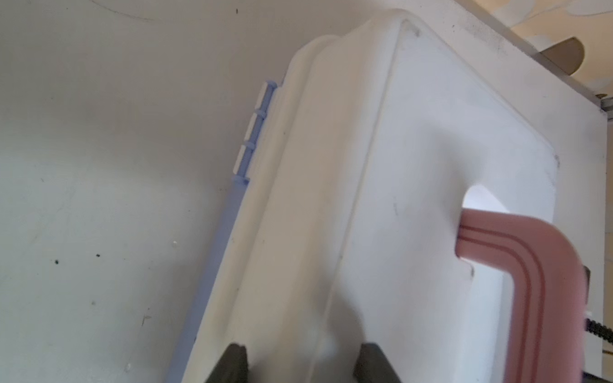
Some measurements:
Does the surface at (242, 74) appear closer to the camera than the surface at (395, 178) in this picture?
No
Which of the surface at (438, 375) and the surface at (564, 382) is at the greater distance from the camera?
The surface at (438, 375)
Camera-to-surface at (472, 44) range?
0.344 m
